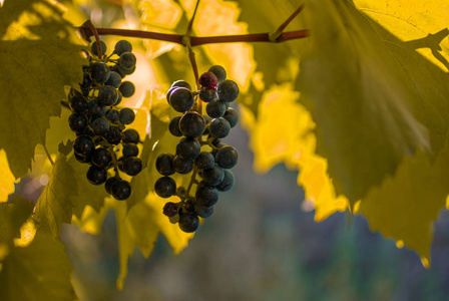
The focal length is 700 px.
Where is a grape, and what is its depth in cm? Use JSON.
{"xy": [191, 124], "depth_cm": 40.2}
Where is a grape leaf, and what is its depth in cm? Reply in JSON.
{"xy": [57, 197], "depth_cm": 40.5}
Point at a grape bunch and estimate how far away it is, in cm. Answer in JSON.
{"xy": [192, 145], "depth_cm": 40.7}
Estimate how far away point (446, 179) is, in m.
0.433
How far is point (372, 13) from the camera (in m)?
0.414
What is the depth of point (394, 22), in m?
0.409
